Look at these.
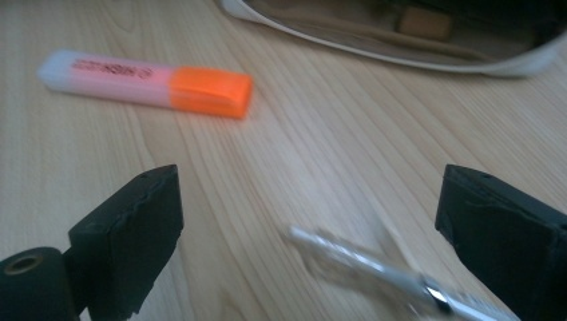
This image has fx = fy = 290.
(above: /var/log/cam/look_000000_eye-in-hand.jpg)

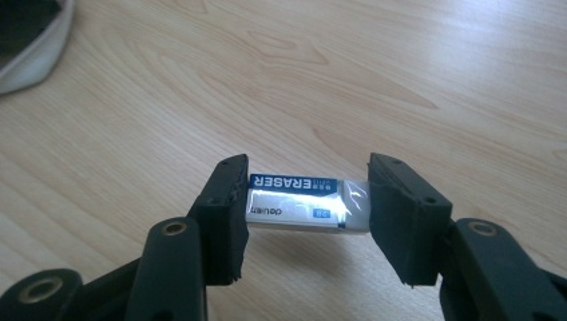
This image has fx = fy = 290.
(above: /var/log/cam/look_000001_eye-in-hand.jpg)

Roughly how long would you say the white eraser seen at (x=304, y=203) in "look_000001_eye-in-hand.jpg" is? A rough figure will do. The estimate for the length of the white eraser seen at (x=304, y=203) in "look_000001_eye-in-hand.jpg" is 37 millimeters.
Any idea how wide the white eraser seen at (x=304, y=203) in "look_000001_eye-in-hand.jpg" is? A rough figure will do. To fit around the white eraser seen at (x=304, y=203) in "look_000001_eye-in-hand.jpg", the fingers should spread 16 millimeters.
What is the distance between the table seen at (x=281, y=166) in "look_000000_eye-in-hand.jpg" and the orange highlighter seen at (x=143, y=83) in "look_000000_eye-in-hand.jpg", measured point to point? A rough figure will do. The estimated distance from the orange highlighter seen at (x=143, y=83) in "look_000000_eye-in-hand.jpg" to the table seen at (x=281, y=166) in "look_000000_eye-in-hand.jpg" is 84 millimeters.
